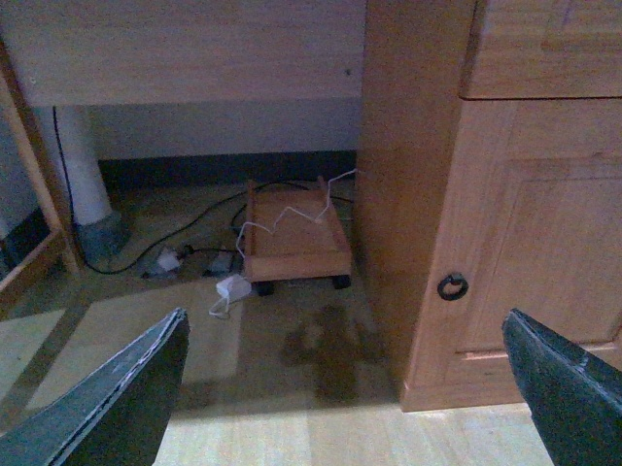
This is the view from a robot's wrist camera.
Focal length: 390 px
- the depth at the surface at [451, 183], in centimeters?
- 42.4 cm
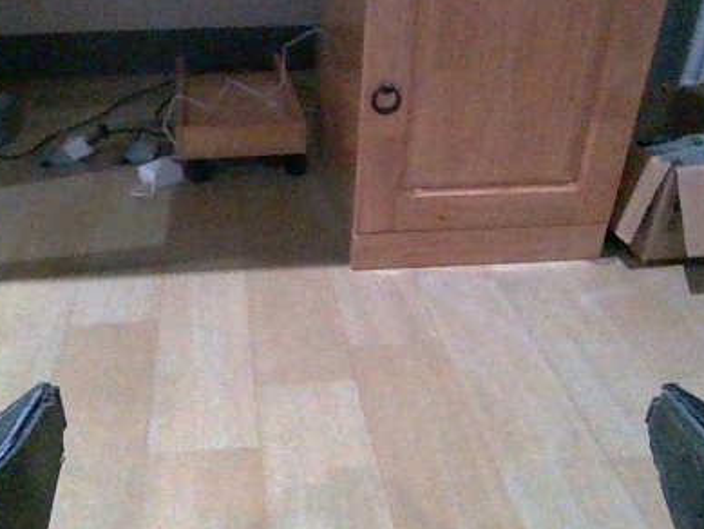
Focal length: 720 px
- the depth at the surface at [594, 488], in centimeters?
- 80.1 cm
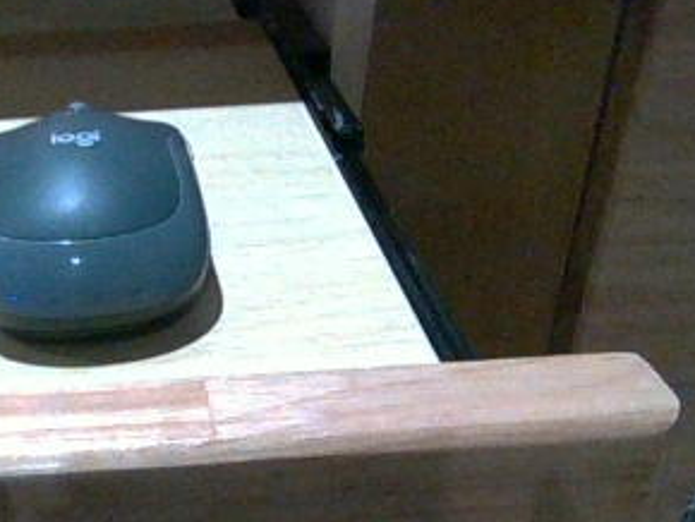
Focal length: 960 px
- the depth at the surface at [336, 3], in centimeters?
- 35.6 cm
